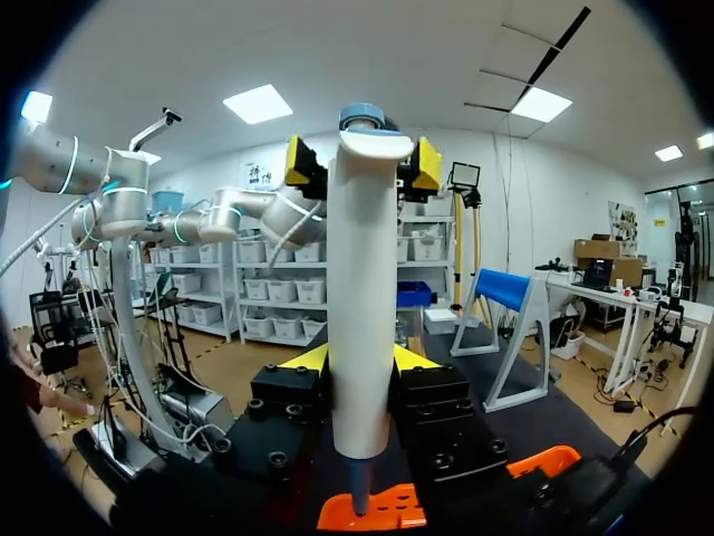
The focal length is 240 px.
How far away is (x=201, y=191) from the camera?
2.991 metres

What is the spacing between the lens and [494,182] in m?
2.499

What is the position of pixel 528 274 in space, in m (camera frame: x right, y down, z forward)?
(2.143, 0.170, 2.477)

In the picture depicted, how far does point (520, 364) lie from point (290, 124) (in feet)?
10.088

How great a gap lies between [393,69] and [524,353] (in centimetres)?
302.4

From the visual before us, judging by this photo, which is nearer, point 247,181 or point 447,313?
point 447,313

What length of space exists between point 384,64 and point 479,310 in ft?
8.923

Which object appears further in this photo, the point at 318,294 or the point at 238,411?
the point at 318,294

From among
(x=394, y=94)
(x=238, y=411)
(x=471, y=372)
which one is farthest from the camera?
(x=394, y=94)

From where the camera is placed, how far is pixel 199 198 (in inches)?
117.96

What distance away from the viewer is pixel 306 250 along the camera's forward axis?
2.318m

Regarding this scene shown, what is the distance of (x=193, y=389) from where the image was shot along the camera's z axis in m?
0.905

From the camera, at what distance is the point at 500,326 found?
2.512 meters

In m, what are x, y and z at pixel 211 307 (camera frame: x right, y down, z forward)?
(-2.027, 0.629, 2.667)

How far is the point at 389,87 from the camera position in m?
1.825

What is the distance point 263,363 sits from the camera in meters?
2.009

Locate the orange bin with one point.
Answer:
[374, 508]

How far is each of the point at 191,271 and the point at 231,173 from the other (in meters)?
1.641
